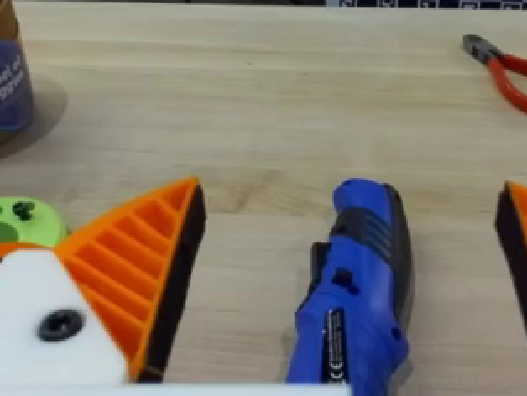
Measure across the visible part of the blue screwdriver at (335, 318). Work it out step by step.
Actual span ≈ 5.4 cm
Edge pixels: (295, 312), (405, 329)
Span in pixels = √((405 - 295)² + (329 - 312)²) = 111 px
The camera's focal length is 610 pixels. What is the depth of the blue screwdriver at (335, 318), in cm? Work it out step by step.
Depth = focal length · actual span / span in pixels = 610 · 5.4 / 111 = 29.7 cm
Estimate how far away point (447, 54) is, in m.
0.568
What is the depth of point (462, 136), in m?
0.471
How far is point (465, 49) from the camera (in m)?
0.576
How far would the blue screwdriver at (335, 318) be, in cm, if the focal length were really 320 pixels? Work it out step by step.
Depth = focal length · actual span / span in pixels = 320 · 5.4 / 111 = 15.6 cm
